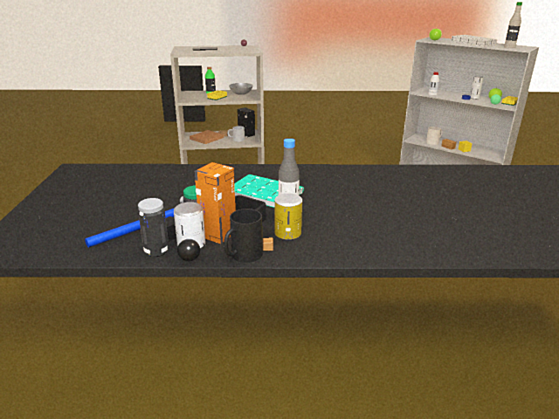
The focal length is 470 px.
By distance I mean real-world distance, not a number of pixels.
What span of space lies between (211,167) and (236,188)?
0.305m

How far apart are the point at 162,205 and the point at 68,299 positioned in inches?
48.68

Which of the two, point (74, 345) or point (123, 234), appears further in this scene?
point (74, 345)

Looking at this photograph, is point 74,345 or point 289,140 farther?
point 74,345

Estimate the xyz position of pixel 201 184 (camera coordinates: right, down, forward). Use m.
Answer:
(-0.201, -0.064, 1.203)

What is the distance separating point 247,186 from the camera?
1.538 m

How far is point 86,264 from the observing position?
1.165 metres

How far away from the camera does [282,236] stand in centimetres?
127.0

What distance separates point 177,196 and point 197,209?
1.106 feet

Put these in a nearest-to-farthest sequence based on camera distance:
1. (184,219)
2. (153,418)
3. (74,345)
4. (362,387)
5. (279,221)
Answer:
(184,219) → (279,221) → (153,418) → (362,387) → (74,345)

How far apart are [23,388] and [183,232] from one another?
1006 mm

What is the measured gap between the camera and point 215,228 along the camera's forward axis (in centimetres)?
124.1

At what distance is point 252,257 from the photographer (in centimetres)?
117.4

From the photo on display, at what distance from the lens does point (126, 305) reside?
2083 millimetres

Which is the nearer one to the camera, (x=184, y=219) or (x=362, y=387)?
(x=184, y=219)

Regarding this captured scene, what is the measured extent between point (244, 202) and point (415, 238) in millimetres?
503

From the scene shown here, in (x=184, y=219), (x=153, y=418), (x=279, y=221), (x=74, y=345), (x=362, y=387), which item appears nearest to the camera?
(x=184, y=219)

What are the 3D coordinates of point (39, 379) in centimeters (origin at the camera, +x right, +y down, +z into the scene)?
(-87.4, 61.9, 170.8)

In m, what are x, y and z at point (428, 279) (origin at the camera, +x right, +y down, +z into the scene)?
(0.718, 0.339, 2.261)

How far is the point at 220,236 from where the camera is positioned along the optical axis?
124.5 cm

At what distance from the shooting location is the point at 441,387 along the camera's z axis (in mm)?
1685

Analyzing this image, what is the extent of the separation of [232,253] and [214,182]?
0.183m

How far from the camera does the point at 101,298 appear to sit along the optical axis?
83.46 inches
